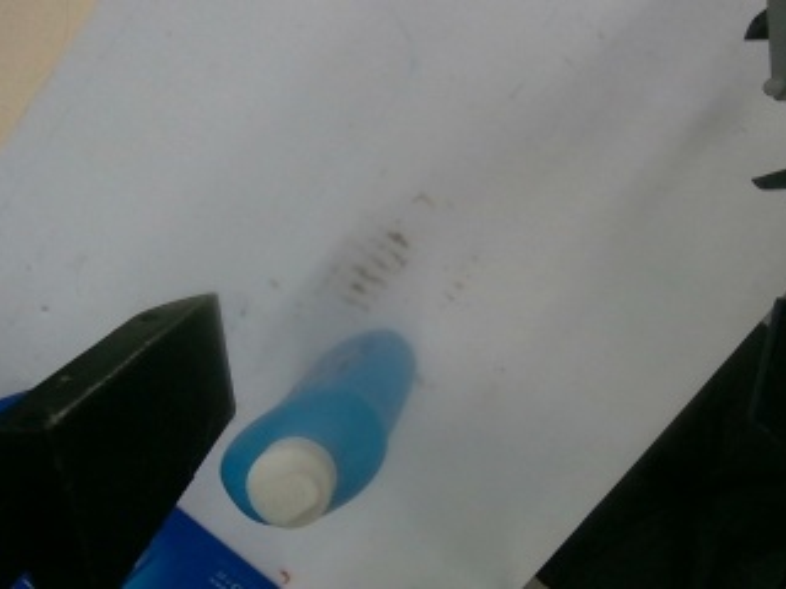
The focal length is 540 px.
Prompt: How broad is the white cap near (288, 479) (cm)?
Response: 3.3 centimeters

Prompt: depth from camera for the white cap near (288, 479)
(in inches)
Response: 7.6 inches

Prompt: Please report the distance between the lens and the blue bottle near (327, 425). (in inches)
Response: 8.6 inches

